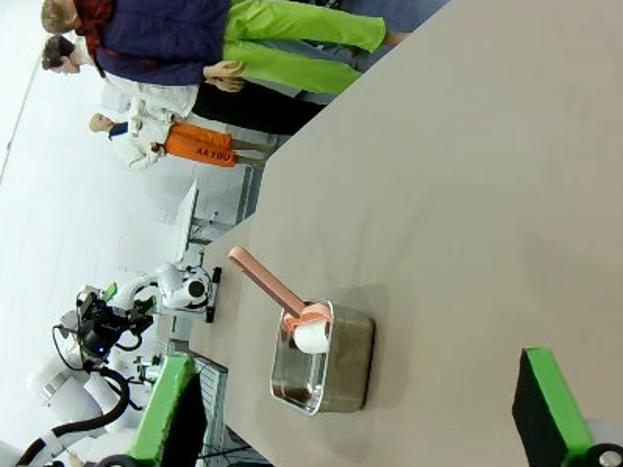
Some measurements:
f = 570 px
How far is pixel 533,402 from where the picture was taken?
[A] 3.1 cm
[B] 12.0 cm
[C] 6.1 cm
B

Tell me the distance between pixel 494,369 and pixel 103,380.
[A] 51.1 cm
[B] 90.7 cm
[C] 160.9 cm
B

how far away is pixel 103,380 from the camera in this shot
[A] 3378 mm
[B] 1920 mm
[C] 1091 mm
C

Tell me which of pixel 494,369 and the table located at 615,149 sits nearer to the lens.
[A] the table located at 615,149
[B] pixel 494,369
A

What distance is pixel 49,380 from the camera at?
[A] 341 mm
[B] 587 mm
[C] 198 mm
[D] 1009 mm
D

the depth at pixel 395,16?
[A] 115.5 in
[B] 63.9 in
A

